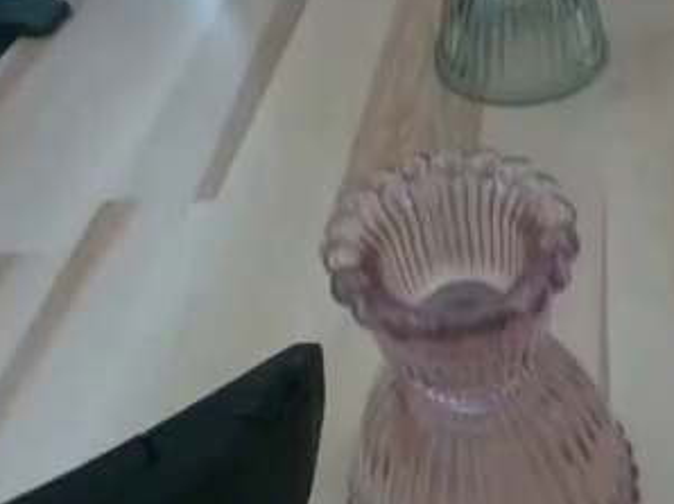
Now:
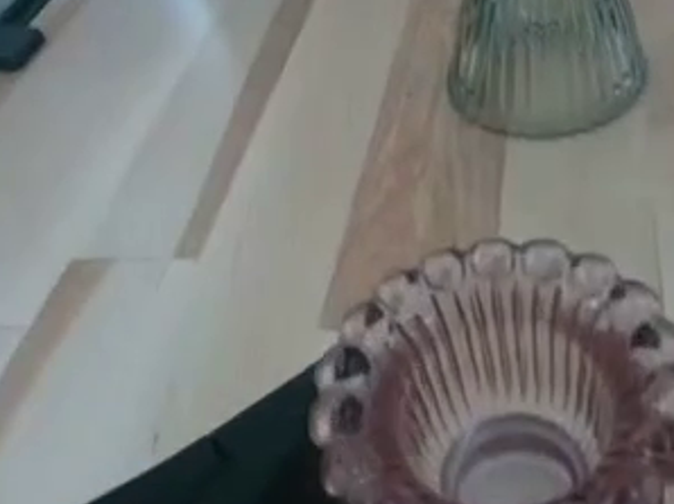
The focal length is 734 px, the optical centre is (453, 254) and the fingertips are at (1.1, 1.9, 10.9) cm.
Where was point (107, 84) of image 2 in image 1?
[129, 51]
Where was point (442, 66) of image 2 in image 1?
[429, 42]
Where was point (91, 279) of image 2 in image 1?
[121, 217]
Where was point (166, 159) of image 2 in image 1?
[184, 117]
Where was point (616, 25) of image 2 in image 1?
[580, 9]
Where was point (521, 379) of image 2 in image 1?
[470, 250]
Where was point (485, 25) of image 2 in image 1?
[466, 7]
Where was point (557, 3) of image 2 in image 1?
out of view
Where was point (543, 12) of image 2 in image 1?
out of view
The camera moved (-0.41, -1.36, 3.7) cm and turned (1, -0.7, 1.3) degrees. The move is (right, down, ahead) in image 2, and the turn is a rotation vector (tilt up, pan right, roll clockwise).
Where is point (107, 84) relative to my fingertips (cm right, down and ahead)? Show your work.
In image 1: (129, 51)
Lens distortion: small
Without the rotation = (129, 51) rotated by (-1, 0.7, -1.3) degrees = (137, 73)
Shift in x = 137 - 107 = 30 px
Pixels from centre = 137 - 453 = -316 px
Depth = (focal length * move right - pixels from centre * move ahead) / shift = (734 * (-0.41) - (-316) * 3.7) / 30 = (-300.94 - (-1169.2)) / 30 = 868.26 / 30 = 28.9 cm
Right of the camera = (x - centre x) * depth / focal length = (107 - 453) * 28.9 / 734 = -13.6 cm
Down from the camera = (y - centre y) * depth / focal length = (84 - 254) * 28.9 / 734 = -6.7 cm
Offset = (right, down, depth) - fingertips = (-13.6, -6.7, 28.9) - (1.1, 1.9, 10.9) = (-14.7, -8.6, 18.0) cm
Between the fingers? no
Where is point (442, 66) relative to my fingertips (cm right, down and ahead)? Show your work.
In image 1: (429, 42)
Lens distortion: small
Without the rotation = (429, 42) rotated by (-1, 0.7, -1.3) degrees = (433, 56)
Shift in y = 56 - 66 = -10 px
Pixels from centre = 56 - 254 = -198 px
Depth = (focal length * move down - pixels from centre * move ahead) / shift = (734 * (-1.36) - (-198) * 3.7) / (-10) = (-998.24 - (-732.6)) / (-10) = -265.64 / (-10) = 26.6 cm
Right of the camera = (x - centre x) * depth / focal length = (442 - 453) * 26.6 / 734 = -0.4 cm
Down from the camera = (y - centre y) * depth / focal length = (66 - 254) * 26.6 / 734 = -6.8 cm
Offset = (right, down, depth) - fingertips = (-0.4, -6.8, 26.6) - (1.1, 1.9, 10.9) = (-1.5, -8.7, 15.7) cm
Between the fingers? no
